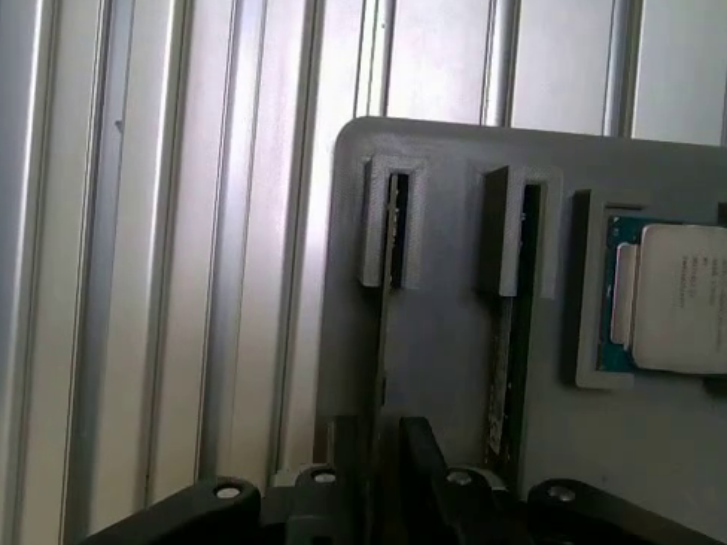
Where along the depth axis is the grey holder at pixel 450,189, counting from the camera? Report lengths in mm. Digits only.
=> 178
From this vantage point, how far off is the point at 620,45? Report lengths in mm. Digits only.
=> 190
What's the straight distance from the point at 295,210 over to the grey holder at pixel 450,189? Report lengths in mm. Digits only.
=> 48
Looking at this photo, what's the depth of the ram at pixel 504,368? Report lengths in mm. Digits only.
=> 170
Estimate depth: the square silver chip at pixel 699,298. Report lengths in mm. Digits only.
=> 171
